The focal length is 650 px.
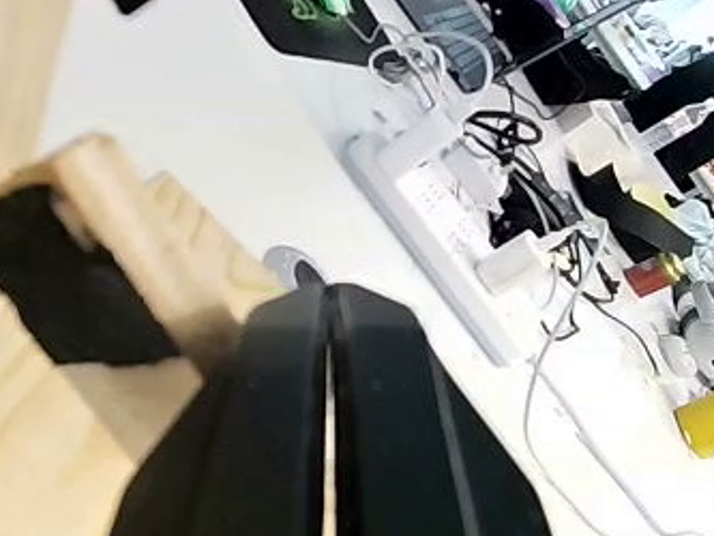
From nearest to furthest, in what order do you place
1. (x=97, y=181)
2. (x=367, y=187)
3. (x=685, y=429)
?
(x=97, y=181)
(x=367, y=187)
(x=685, y=429)

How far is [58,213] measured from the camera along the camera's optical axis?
0.078 m

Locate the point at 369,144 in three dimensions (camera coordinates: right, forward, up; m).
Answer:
(0.009, 0.516, 0.097)

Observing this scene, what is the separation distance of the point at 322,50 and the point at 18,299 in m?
0.557

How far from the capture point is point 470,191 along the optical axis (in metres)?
0.689

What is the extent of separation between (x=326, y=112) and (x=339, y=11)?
6.94 inches

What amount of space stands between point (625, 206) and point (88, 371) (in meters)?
1.054

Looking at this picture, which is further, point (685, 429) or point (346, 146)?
point (685, 429)

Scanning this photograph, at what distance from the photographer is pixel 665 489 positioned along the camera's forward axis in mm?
662

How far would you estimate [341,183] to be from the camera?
494 millimetres

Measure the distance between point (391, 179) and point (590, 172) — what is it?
0.853 metres

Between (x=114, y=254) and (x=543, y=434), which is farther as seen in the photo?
(x=543, y=434)

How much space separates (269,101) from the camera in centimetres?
47.6

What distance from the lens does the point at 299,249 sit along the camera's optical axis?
0.403 m

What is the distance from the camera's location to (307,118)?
51.0 cm

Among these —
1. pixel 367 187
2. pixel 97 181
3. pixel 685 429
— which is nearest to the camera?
pixel 97 181

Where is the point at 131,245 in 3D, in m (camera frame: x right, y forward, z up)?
(-0.029, 0.082, 0.003)

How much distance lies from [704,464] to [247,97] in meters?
0.703

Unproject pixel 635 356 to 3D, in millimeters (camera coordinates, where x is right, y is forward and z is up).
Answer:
(341, 829, -110)

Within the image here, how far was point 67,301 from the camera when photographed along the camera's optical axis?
8.7 cm

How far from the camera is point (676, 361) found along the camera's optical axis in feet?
3.046

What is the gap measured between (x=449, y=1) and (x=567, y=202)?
0.382 meters
